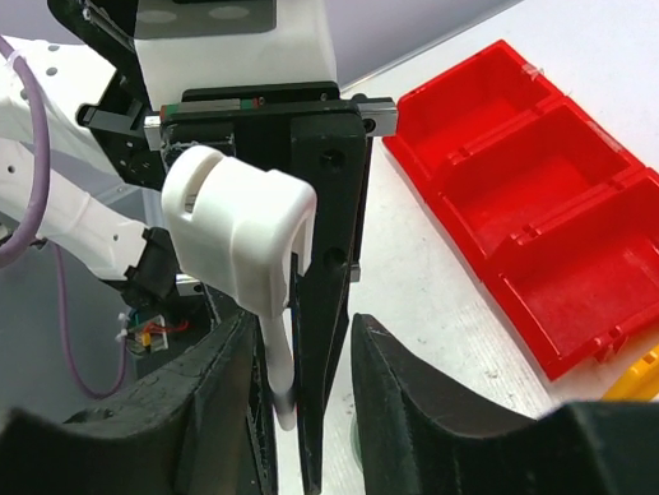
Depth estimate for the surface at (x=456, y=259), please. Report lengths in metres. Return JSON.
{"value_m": 0.581}
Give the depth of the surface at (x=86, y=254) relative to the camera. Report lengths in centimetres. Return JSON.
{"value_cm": 51.2}
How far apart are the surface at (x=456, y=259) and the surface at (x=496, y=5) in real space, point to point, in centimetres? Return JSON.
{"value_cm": 45.7}
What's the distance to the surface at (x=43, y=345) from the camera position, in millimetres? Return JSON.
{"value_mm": 725}
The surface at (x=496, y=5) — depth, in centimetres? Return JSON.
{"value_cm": 79.3}
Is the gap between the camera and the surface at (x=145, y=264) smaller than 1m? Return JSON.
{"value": true}
